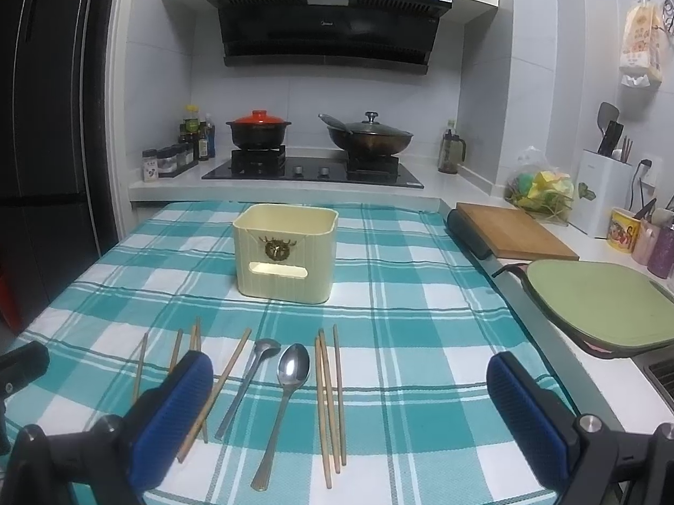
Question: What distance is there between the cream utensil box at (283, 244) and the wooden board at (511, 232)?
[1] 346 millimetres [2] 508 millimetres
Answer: [2] 508 millimetres

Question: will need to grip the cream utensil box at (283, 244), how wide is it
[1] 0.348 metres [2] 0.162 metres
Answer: [2] 0.162 metres

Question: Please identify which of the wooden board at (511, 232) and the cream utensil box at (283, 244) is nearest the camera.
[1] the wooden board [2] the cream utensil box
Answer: [2] the cream utensil box

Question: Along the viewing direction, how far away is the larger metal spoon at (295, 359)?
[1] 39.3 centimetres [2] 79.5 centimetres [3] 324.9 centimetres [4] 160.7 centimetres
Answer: [1] 39.3 centimetres

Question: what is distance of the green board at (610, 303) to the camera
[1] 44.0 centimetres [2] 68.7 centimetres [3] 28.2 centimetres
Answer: [1] 44.0 centimetres

